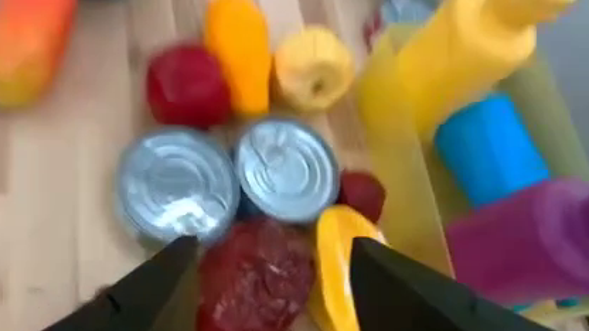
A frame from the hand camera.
Which way along the image's horizontal axis does the yellow tray near <426, 201> need to go to meet the mango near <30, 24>? Reply with left or right. Answer: left
Which way sideways should the red apple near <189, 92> move so that it sits halfway across the photo horizontally? Answer: right
Is the red apple wider than 2.7 cm in width? Answer: Yes
